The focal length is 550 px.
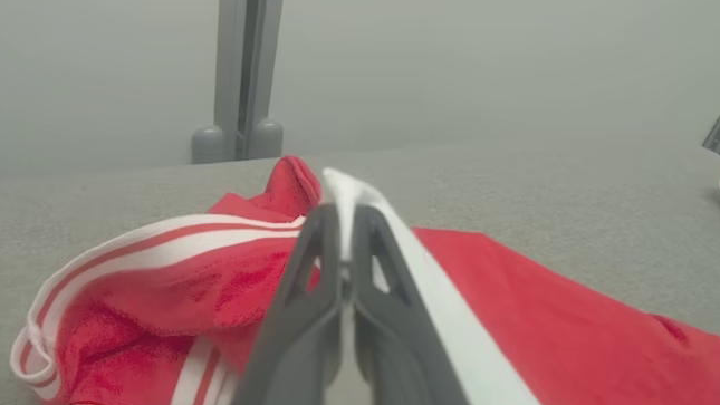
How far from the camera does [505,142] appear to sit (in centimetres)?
48.1

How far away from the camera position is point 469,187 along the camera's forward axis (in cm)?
39.9

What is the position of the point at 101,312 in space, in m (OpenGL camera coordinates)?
(-0.096, -0.041, -0.209)

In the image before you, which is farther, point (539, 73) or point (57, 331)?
point (539, 73)

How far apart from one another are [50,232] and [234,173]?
0.116 meters

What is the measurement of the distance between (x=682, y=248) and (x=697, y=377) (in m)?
0.154

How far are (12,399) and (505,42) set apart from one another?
69.5cm

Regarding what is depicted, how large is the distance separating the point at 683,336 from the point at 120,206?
0.296m

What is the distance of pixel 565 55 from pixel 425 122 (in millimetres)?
235

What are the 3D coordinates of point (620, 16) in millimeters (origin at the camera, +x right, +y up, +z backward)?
(384, 275, -793)

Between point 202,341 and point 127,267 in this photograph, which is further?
point 202,341

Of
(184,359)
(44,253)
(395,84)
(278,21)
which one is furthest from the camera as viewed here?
(395,84)

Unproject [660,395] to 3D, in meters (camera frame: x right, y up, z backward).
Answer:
(0.127, -0.082, -0.243)

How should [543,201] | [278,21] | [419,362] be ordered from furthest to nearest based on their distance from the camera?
1. [278,21]
2. [543,201]
3. [419,362]

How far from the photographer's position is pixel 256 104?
662 mm

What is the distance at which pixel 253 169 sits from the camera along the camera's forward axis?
373mm

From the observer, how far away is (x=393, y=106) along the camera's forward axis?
742 millimetres

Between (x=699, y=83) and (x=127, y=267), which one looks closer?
(x=127, y=267)

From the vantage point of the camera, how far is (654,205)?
426mm

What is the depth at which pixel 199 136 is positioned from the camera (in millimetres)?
643

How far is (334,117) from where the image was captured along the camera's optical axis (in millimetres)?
720

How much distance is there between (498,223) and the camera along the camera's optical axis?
36.0 centimetres

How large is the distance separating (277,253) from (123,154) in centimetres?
49.3
